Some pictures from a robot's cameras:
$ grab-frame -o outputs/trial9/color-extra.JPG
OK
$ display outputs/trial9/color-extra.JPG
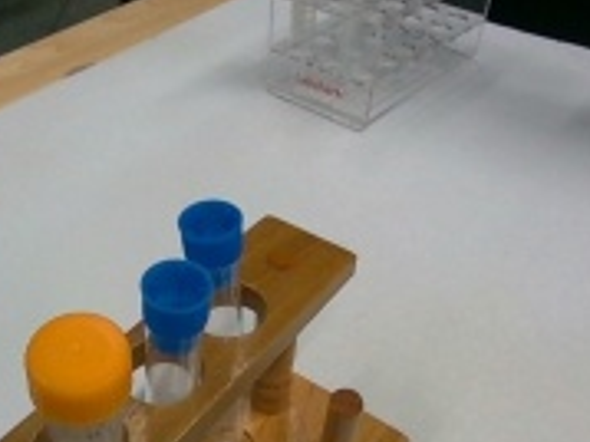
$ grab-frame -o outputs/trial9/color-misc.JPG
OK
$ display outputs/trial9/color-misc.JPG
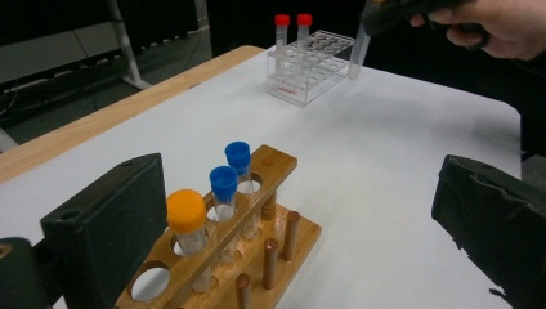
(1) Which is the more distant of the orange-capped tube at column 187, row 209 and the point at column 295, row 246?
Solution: The point at column 295, row 246.
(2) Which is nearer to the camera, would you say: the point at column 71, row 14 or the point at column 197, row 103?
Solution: The point at column 197, row 103 is in front.
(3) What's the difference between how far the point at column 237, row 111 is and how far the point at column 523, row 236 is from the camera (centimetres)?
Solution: The point at column 237, row 111 is farther by 38.6 cm.
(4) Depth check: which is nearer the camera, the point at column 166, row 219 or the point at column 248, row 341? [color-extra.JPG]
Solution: The point at column 248, row 341 is nearer the lens.
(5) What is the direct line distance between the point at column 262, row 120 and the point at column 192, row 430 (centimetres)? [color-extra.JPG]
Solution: Best guess: 31.4 cm.
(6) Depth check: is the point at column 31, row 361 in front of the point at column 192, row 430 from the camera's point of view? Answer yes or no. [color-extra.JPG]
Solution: Yes
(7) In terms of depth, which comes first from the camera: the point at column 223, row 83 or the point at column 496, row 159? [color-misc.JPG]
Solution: The point at column 496, row 159 is the nearer one.
